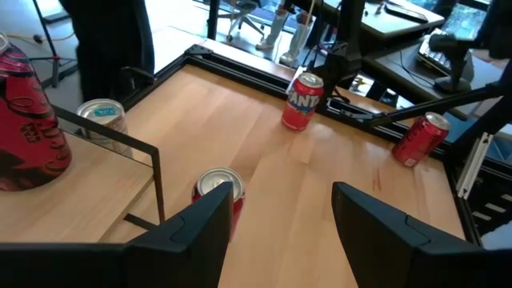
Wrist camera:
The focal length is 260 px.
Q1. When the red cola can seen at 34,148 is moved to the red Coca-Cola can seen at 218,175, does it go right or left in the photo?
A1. Right

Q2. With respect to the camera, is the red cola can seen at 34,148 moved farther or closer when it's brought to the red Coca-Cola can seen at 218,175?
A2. Farther

